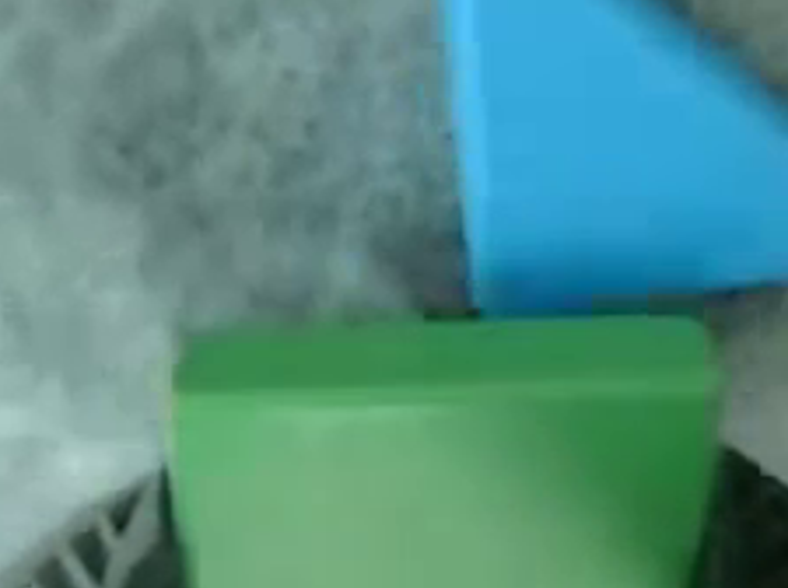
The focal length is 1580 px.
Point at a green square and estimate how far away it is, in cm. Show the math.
Position in the image: (443, 519)
Edge pixels: (191, 559), (698, 538)
Size in pixels = √((698 − 191)² + (559 − 538)²) = 507 px
Real size ≈ 3.7 cm
Depth = focal length × real size / size in pixels = 1580 × 3.7 / 507 = 11.5 cm
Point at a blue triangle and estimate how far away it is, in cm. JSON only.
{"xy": [639, 169], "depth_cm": 11.3}
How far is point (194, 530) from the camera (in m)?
0.114
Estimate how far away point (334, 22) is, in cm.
11.7
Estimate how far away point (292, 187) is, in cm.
12.4
